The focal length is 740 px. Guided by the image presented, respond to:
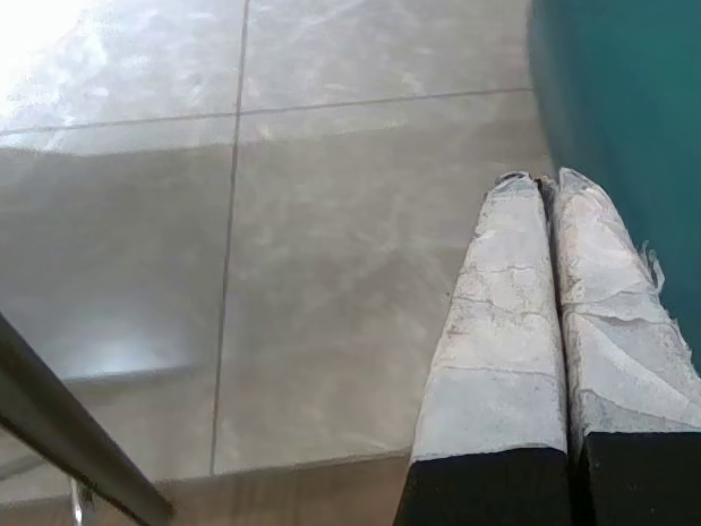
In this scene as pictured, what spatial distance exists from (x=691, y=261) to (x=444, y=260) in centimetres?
80.0

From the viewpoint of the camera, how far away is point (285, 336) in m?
0.936

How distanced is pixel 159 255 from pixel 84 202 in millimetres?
156

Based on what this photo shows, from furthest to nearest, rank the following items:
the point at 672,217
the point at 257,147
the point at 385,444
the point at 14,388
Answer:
the point at 257,147 > the point at 385,444 > the point at 14,388 > the point at 672,217

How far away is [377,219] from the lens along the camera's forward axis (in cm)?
103.6

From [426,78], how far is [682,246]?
106.1 cm

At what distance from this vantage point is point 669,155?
0.218 metres

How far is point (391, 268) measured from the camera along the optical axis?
98.5 cm

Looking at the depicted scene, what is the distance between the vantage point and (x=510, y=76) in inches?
47.54

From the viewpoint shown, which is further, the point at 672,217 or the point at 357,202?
the point at 357,202

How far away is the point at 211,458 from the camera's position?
2.784ft

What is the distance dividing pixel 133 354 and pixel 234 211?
0.790ft

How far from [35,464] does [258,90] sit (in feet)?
2.101

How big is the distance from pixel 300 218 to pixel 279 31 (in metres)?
0.440

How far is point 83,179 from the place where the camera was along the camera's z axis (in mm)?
1126

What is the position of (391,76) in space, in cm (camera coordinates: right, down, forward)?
(7.2, -31.2, 122.4)

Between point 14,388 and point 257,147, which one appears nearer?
point 14,388

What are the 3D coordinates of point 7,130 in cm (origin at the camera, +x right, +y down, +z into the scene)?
(-50.7, -20.1, 120.0)

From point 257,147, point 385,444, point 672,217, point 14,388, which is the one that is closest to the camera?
point 672,217

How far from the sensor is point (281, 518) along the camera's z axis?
0.800 meters

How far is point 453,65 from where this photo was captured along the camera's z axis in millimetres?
1231

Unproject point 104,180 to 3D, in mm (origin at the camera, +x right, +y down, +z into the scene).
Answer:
(-342, -119, 1120)

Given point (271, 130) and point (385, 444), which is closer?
point (385, 444)
